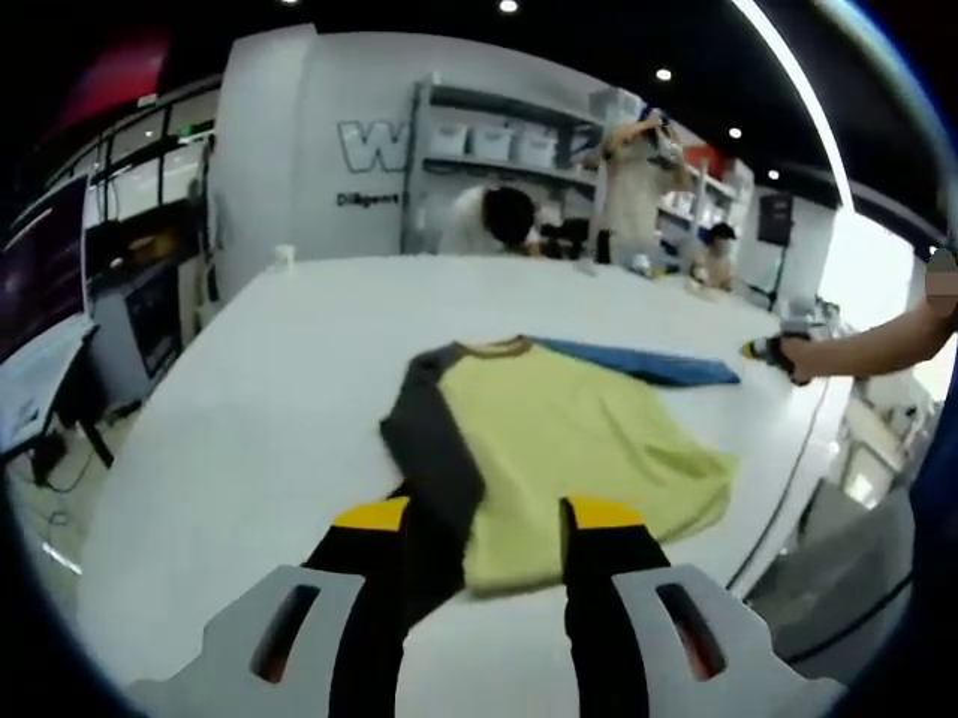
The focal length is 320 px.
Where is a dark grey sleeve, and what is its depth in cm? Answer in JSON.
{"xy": [424, 440], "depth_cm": 30.0}
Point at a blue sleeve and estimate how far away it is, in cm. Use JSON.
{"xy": [663, 370], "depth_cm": 48.9}
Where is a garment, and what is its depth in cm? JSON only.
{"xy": [503, 430], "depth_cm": 33.8}
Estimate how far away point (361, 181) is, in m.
2.214
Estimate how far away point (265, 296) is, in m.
0.628
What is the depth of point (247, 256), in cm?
193.4
